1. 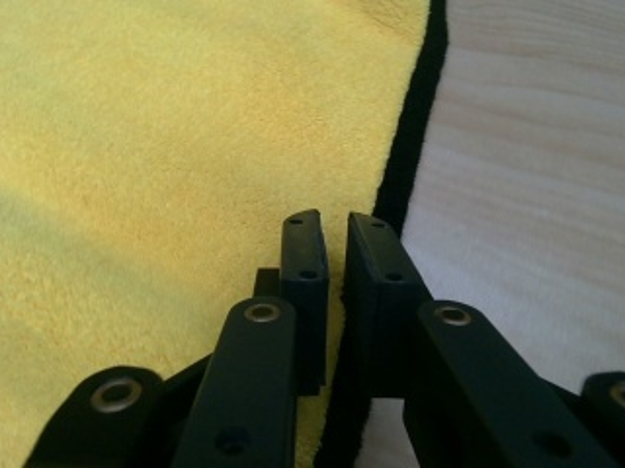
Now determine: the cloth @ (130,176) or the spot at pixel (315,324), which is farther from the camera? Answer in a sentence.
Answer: It would be the cloth @ (130,176).
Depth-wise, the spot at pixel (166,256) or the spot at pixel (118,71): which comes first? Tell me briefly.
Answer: Closer: the spot at pixel (166,256)
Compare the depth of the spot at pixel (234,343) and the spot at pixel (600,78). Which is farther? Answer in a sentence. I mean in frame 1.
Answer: The spot at pixel (600,78) is the farther one.
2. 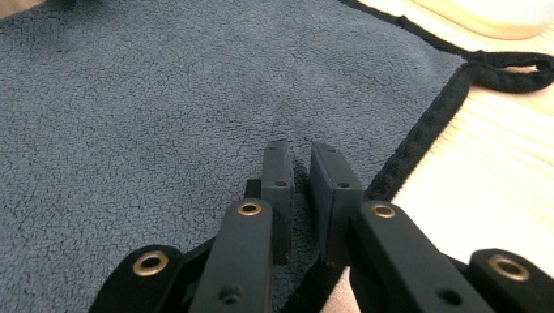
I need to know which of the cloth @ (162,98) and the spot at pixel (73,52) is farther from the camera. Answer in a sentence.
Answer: I'd go with the spot at pixel (73,52).
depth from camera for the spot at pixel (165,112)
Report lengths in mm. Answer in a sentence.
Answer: I'd say 121 mm.
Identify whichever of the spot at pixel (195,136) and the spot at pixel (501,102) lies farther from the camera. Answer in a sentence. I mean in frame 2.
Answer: The farther one is the spot at pixel (501,102).
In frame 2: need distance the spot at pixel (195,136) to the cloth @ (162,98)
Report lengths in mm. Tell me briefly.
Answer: About 30 mm apart.
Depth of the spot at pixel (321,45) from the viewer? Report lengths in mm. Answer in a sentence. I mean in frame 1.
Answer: That's 145 mm.
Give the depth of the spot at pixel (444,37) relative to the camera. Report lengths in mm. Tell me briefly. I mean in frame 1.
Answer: Maybe 158 mm.
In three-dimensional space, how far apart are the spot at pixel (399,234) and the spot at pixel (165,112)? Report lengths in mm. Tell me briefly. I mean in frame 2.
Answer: About 102 mm.
